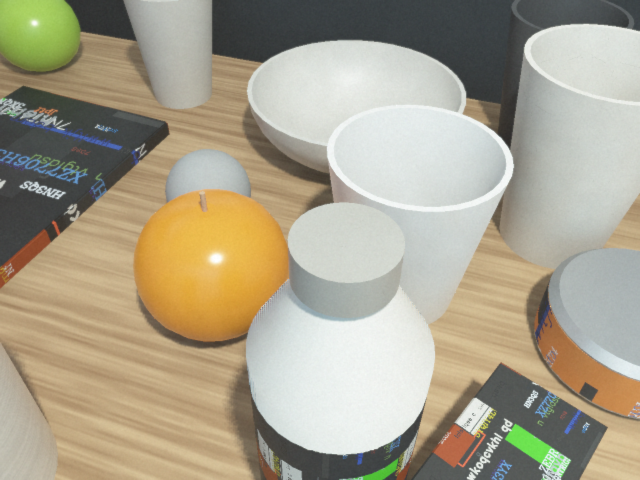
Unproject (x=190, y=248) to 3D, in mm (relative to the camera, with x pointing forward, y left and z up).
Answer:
(257, 57, -4)

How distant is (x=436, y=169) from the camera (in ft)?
1.018

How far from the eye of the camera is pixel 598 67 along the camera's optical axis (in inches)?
12.82

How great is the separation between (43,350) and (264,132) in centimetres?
18.4

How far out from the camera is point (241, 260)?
260 millimetres

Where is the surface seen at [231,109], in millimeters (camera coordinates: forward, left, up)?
(467, 70, 104)

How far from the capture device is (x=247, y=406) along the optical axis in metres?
0.274

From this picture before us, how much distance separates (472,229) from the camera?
0.836 feet

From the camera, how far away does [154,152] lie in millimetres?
423

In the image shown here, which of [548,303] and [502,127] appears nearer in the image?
[548,303]

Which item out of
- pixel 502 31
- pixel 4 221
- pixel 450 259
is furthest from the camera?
pixel 502 31

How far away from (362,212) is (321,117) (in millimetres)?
306

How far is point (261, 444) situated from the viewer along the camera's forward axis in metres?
0.193

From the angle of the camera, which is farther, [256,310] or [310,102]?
[310,102]

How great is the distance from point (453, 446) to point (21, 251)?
0.257 metres

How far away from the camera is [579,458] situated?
217mm
